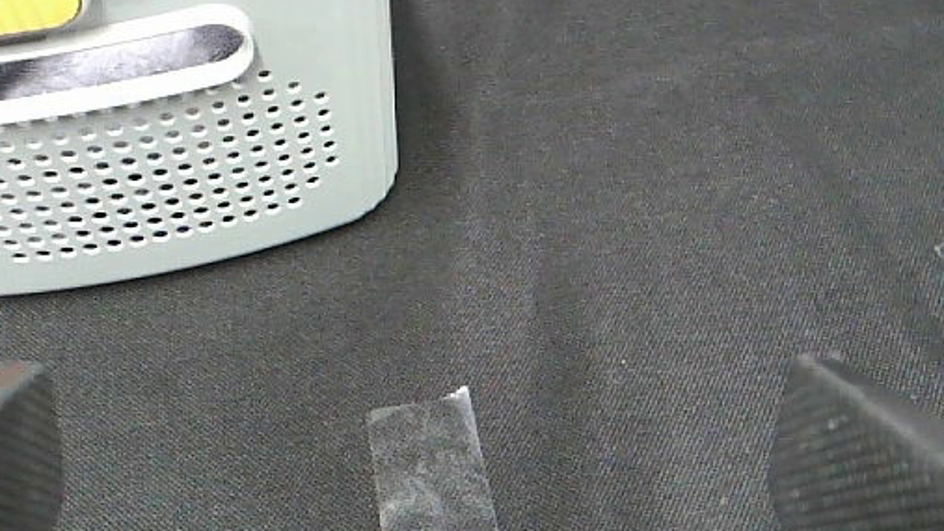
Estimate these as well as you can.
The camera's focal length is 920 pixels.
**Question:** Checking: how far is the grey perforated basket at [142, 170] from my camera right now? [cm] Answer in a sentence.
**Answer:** The grey perforated basket at [142, 170] has a depth from the camera of 38.9 cm.

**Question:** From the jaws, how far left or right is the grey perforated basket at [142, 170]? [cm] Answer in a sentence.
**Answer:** With respect to the gripper tips, the lateral displacement of the grey perforated basket at [142, 170] is 11.2 cm left.

